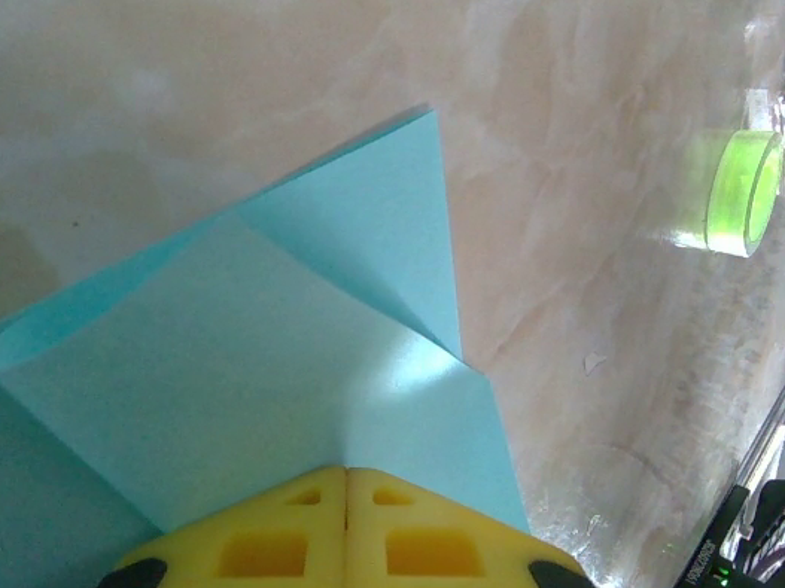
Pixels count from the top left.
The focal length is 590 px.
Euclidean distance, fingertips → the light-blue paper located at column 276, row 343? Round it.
Approximately 3 cm.
